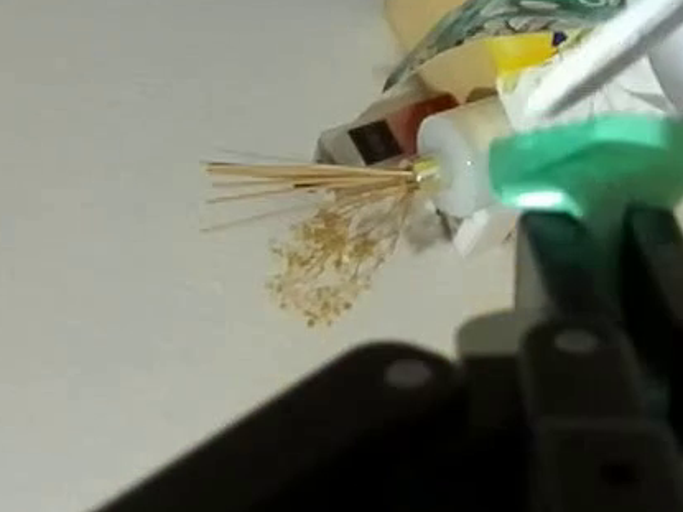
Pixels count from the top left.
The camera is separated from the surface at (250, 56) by 105cm.
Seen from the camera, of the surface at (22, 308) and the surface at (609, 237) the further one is the surface at (22, 308).
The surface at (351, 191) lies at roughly 83cm from the camera.
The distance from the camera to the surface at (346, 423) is 11cm.
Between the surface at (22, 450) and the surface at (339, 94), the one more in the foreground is the surface at (22, 450).
